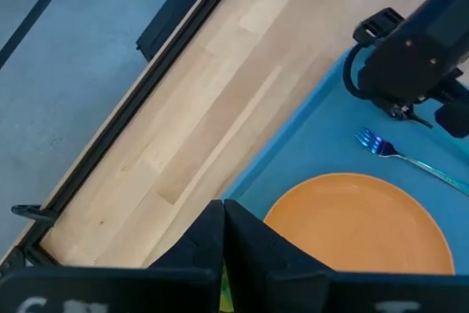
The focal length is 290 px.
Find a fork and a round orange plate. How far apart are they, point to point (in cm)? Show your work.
Fork: at (379, 146), depth ≈ 42.0 cm
Round orange plate: at (352, 220), depth ≈ 40.4 cm
Offset across the image ≈ 11.7 cm
Depth offset = 42.0 − 40.4 = 1.6 cm
Straight-line distance = √(offset across the image² + depth offset²) = √(11.7² + 1.6²) = 11.8 cm
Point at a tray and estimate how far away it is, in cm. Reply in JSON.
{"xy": [312, 149], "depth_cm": 43.8}
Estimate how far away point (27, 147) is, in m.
1.523
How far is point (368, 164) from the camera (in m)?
0.421
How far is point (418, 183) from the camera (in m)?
0.407
